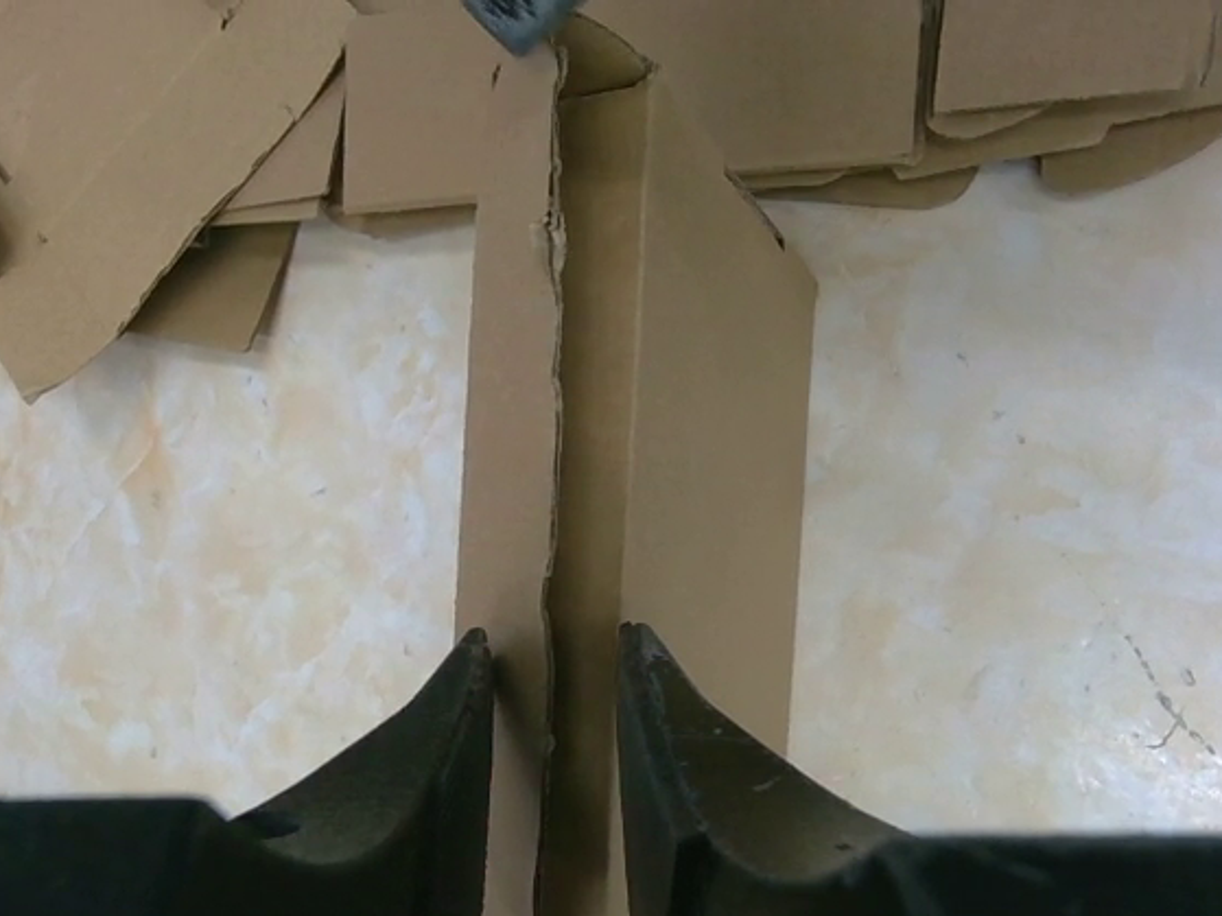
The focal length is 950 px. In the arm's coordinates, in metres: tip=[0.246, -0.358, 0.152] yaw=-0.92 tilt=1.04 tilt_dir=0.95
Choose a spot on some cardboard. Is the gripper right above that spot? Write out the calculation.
Cardboard: pixel (1032, 53)
Spot straight below the gripper: (562, 647)
Error right in the picture ≈ 0.073 m
Error up in the picture ≈ 0.133 m
Picture right, in the arm's axes = (cos(yaw), sin(yaw)) = (cos(-0.92), sin(-0.92)) = (0.606, -0.796)
Picture up, in the arm's axes = (-sin(yaw), cos(yaw)) = (0.796, 0.606)
Move = error right × picture right + error up × picture up = 0.073 × (0.606, -0.796) + 0.133 × (0.796, 0.606) = (0.150, 0.022) m
Goal = tip + move = (0.246, -0.358) + (0.150, 0.022) = (0.396, -0.336) m
Length of the move = √(0.150² + 0.022²) = 0.152 m
Lined up (within 0.02 m)? 0.152 ≥ 0.02, so no
